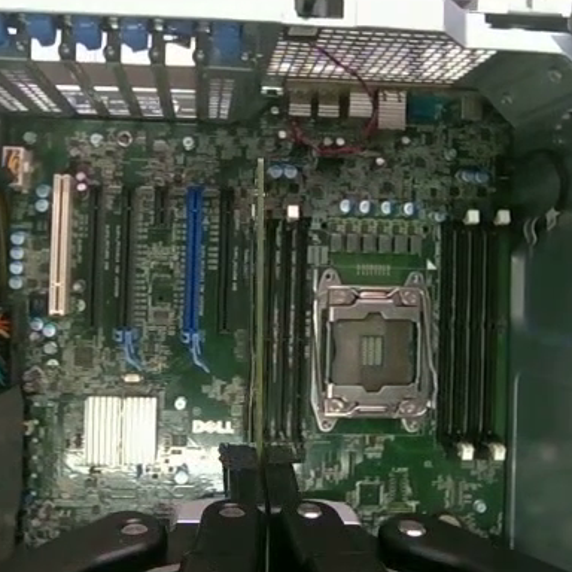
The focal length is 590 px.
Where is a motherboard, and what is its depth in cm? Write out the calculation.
Pixel: (233, 253)
Opposite edges: (14, 325), (506, 314)
Size in the image = sqrt((506 - 14)^2 + (325 - 314)^2) = 492 px
Real size: about 31.1 cm
Depth = focal length * real size / size in the image = 590 * 31.1 / 492 = 37.3 cm
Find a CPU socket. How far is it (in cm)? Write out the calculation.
Pixel: (374, 373)
Opposite edges: (373, 286), (373, 417)
Size in the image = 417 - 286 = 131 px
Real size: about 8.3 cm
Depth = focal length * real size / size in the image = 590 * 8.3 / 131 = 37.4 cm
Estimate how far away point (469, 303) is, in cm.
37.8
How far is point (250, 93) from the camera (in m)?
0.358
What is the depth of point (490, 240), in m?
0.379
